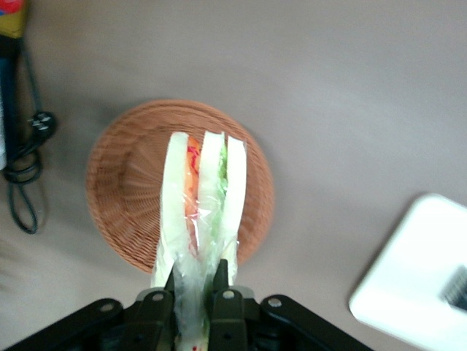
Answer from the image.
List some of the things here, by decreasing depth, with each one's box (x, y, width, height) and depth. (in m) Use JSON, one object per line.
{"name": "white plastic board", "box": [350, 195, 117, 156], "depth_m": 0.520}
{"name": "black coiled cable", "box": [3, 39, 54, 195], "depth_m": 0.493}
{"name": "brown wicker basket", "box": [86, 100, 188, 173], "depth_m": 0.479}
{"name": "black plastic part", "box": [7, 298, 116, 53], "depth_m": 0.089}
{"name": "black plastic part", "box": [260, 295, 111, 56], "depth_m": 0.087}

